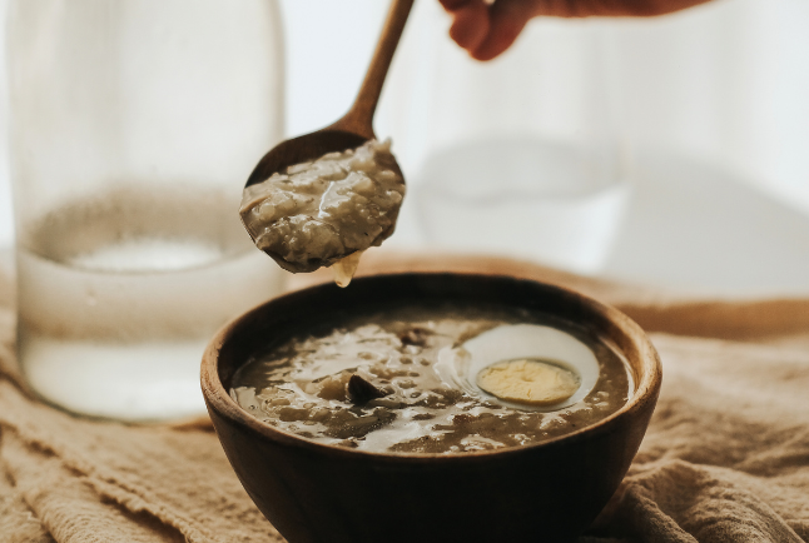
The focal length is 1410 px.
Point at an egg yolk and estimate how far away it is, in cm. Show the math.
Location: (529, 382)
Opposite edges: (477, 378), (579, 385)
Apparent span = √((579 - 477)² + (385 - 378)²) = 102 px
Real span ≈ 3.3 cm
Depth = focal length × real span / apparent span = 1410 × 3.3 / 102 = 45.6 cm
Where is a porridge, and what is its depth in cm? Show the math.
Location: (437, 379)
Opposite edges: (231, 390), (629, 375)
Apparent span = √((629 - 231)² + (390 - 375)²) = 398 px
Real span ≈ 12.9 cm
Depth = focal length × real span / apparent span = 1410 × 12.9 / 398 = 45.7 cm
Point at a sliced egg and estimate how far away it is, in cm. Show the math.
Location: (522, 367)
Opposite edges: (437, 362), (597, 370)
Apparent span = √((597 - 437)² + (370 - 362)²) = 160 px
Real span ≈ 5.3 cm
Depth = focal length × real span / apparent span = 1410 × 5.3 / 160 = 46.7 cm
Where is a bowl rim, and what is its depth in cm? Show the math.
Location: (302, 444)
Opposite edges: (204, 388), (659, 369)
Apparent span = √((659 - 204)² + (388 - 369)²) = 455 px
Real span ≈ 13.5 cm
Depth = focal length × real span / apparent span = 1410 × 13.5 / 455 = 41.8 cm
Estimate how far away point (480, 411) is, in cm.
43.6
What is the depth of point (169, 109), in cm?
53.6
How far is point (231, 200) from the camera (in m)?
0.565
